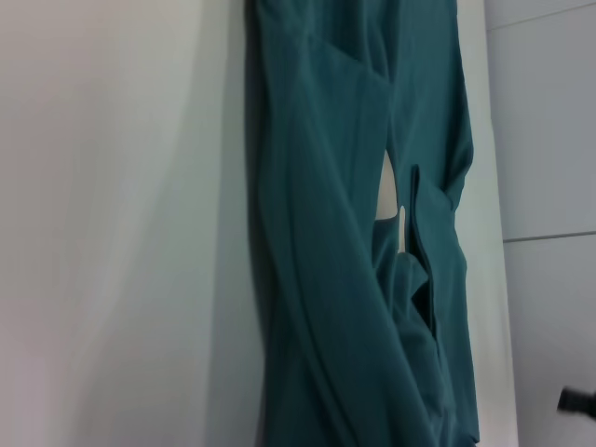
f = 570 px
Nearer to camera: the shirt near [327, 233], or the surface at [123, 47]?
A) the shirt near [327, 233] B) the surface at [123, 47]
B) the surface at [123, 47]
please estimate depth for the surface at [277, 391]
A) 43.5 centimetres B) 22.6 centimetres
B) 22.6 centimetres
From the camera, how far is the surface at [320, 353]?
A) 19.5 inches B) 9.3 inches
B) 9.3 inches
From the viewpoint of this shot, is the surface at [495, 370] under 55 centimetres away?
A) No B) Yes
A) No
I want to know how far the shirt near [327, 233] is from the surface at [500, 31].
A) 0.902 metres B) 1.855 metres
A) 0.902 metres
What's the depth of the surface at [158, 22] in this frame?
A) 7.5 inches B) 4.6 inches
A) 7.5 inches
